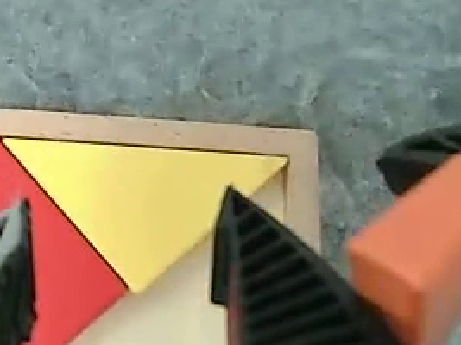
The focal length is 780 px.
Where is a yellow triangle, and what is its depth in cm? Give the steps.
Position in the image: (142, 202)
Edge pixels: (136, 290), (146, 147)
Size in the image = √((146 − 136)² + (290 − 147)²) = 143 px
Physical size ≈ 4.8 cm
Depth = focal length × physical size / size in the image = 780 × 4.8 / 143 = 26.2 cm
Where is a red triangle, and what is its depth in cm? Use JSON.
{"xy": [76, 282], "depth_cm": 24.3}
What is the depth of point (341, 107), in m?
0.277
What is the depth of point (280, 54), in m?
0.284
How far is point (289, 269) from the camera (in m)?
0.108
